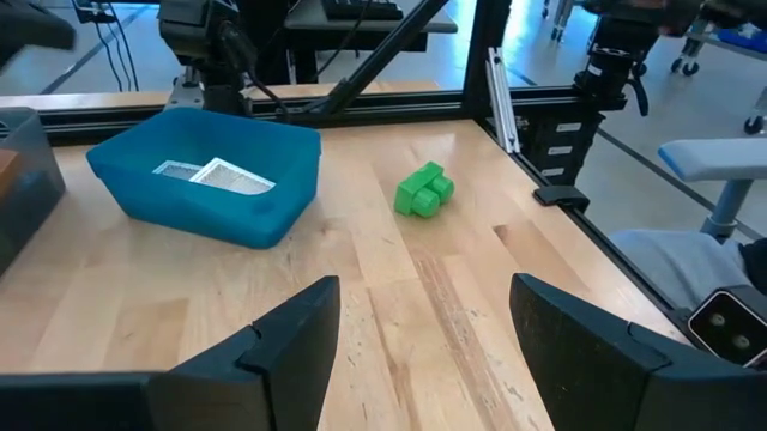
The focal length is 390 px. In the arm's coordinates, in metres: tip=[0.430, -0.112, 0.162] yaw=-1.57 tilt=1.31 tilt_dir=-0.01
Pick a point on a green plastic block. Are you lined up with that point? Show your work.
Green plastic block: pixel (424, 190)
Where the gripper would land if it went straight down: below the image
Offset right in the image ≈ 0.032 m
Offset up in the image ≈ 0.259 m
Image right, in the arm's axes = (cos(yaw), sin(yaw)) = (cos(-1.57), sin(-1.57)) = (0.001, -1.000)
Image up, in the arm's axes = (-sin(yaw), cos(yaw)) = (1.000, 0.001)
Move = offset right × image right + offset up × image up = 0.032 × (0.001, -1.000) + 0.259 × (1.000, 0.001) = (0.259, -0.032) m
New position = tip + move = (0.430, -0.112) + (0.259, -0.032) = (0.689, -0.144) m
Distance to move = √(0.259² + (-0.032)²) = 0.261 m
Lined up (within 0.02 m)? 0.261 ≥ 0.02, so no
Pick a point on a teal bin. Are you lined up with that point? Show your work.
Teal bin: pixel (187, 135)
Where the gripper would land if it went straight down: below the image
Offset right in the image ≈ -0.232 m
Offset up in the image ≈ 0.330 m
Image right, in the arm's axes = (cos(yaw), sin(yaw)) = (cos(-1.57), sin(-1.57)) = (0.001, -1.000)
Image up, in the arm's axes = (-sin(yaw), cos(yaw)) = (1.000, 0.001)
Move = offset right × image right + offset up × image up = -0.232 × (0.001, -1.000) + 0.330 × (1.000, 0.001) = (0.330, 0.232) m
New position = tip + move = (0.430, -0.112) + (0.330, 0.232) = (0.760, 0.120) m
Distance to move = √(0.330² + 0.232²) = 0.403 m
Lined up (within 0.02 m)? 0.403 ≥ 0.02, so no
